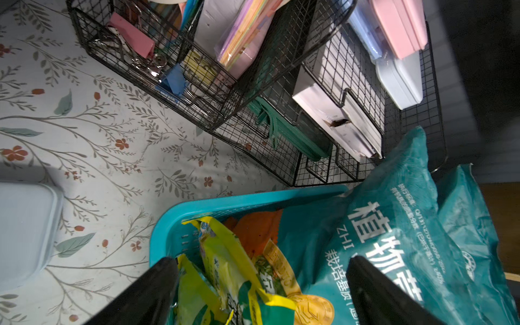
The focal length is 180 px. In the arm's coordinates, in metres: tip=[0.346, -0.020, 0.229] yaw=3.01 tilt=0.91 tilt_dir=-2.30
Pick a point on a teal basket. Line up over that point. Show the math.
Teal basket: at (253, 197)
Where the gripper would land: (173, 231)
Gap right in the image ~ 0.070 m
Gap up in the image ~ 0.042 m
Image right, in the arm's axes = (cos(yaw), sin(yaw)) = (cos(3.01), sin(3.01)) = (-0.991, 0.131)
Image up, in the arm's axes = (-sin(yaw), cos(yaw)) = (-0.131, -0.991)
Move = gap right * image right + gap up * image up = 0.070 * (-0.991, 0.131) + 0.042 * (-0.131, -0.991) = (-0.075, -0.032) m
Target = tip + move = (0.346, -0.020) + (-0.075, -0.032) = (0.271, -0.052) m
Length of the move = sqrt((-0.075)**2 + (-0.032)**2) = 0.082 m
Lined up before the move (within 0.02 m)? 0.082 >= 0.02, so no
